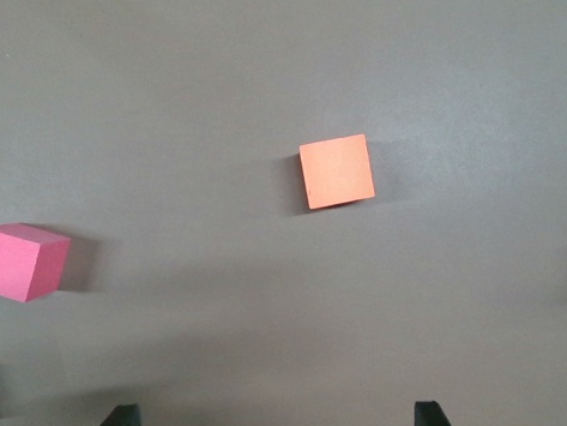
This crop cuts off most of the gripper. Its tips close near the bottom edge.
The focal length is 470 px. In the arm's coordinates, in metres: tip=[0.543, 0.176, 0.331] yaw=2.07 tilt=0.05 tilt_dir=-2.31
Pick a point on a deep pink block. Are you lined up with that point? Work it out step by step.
Deep pink block: at (18, 258)
Spot straight below the gripper: (303, 273)
Offset right in the image ≈ -0.266 m
Offset up in the image ≈ 0.026 m
Image right, in the arm's axes = (cos(yaw), sin(yaw)) = (cos(2.07), sin(2.07)) = (-0.479, 0.878)
Image up, in the arm's axes = (-sin(yaw), cos(yaw)) = (-0.878, -0.479)
Move = offset right * image right + offset up * image up = -0.266 * (-0.479, 0.878) + 0.026 * (-0.878, -0.479) = (0.105, -0.246) m
Goal = tip + move = (0.543, 0.176) + (0.105, -0.246) = (0.648, -0.070) m
Distance to move = sqrt(0.105^2 + (-0.246)^2) = 0.267 m
Lined up (within 0.02 m)? 0.267 >= 0.02, so no
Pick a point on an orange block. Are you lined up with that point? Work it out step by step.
Orange block: at (336, 165)
Spot straight below the gripper: (303, 273)
Offset right in the image ≈ 0.033 m
Offset up in the image ≈ 0.109 m
Image right, in the arm's axes = (cos(yaw), sin(yaw)) = (cos(2.07), sin(2.07)) = (-0.479, 0.878)
Image up, in the arm's axes = (-sin(yaw), cos(yaw)) = (-0.878, -0.479)
Move = offset right * image right + offset up * image up = 0.033 * (-0.479, 0.878) + 0.109 * (-0.878, -0.479) = (-0.112, -0.023) m
Goal = tip + move = (0.543, 0.176) + (-0.112, -0.023) = (0.431, 0.153) m
Distance to move = sqrt((-0.112)^2 + (-0.023)^2) = 0.114 m
Lined up (within 0.02 m)? 0.114 >= 0.02, so no
